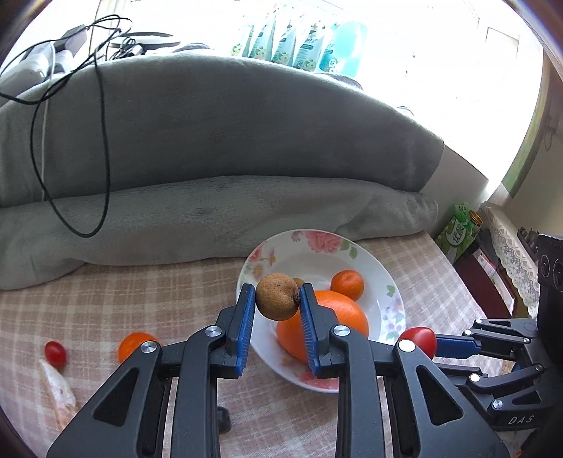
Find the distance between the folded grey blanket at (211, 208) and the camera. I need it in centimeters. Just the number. 20.2
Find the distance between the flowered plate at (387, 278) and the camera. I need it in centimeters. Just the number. 23.0
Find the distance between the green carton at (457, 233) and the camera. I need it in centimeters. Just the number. 54.9
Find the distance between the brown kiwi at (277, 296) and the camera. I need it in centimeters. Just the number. 11.4
